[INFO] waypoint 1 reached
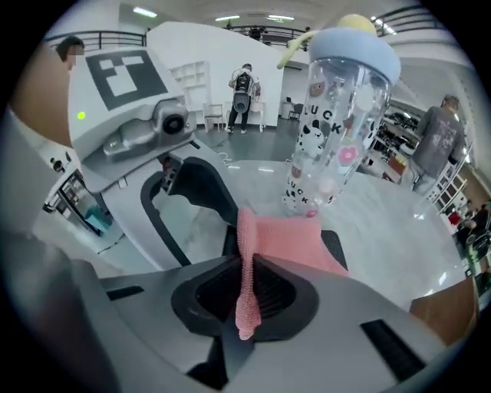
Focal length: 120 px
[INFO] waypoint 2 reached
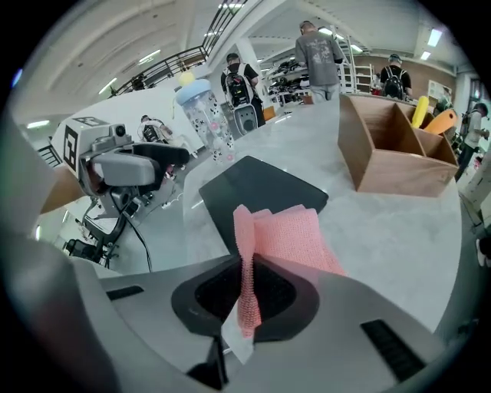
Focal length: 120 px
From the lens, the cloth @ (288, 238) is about five inches away.
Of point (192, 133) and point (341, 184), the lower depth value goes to point (341, 184).
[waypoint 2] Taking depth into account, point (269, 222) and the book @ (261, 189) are three inches apart.
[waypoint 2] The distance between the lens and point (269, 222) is five inches.
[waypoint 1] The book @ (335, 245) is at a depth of five inches.
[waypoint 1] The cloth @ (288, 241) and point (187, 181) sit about five inches from each other.
